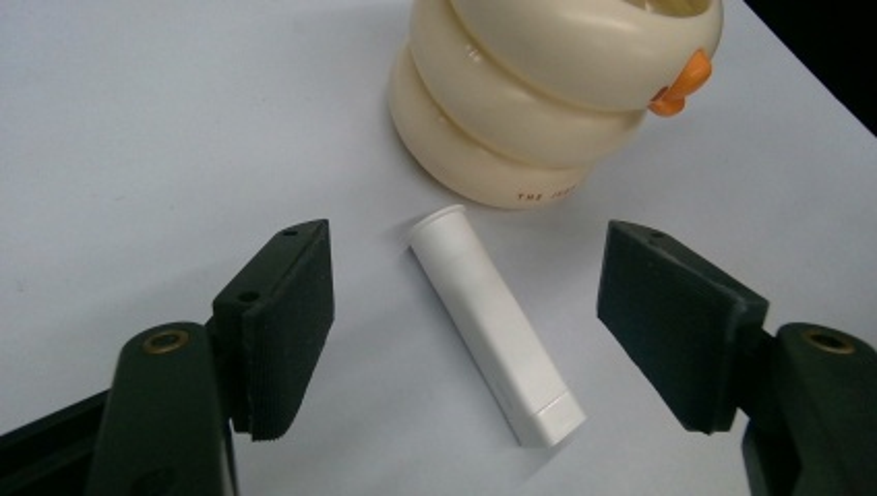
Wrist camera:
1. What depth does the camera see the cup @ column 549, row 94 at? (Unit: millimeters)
142 mm.
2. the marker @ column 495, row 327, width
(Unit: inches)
0.9 in.
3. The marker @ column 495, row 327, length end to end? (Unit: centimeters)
8.7 cm.
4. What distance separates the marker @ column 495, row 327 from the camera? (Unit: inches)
6.0 in.
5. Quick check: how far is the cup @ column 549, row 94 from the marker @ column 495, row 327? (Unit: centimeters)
7.8 cm.
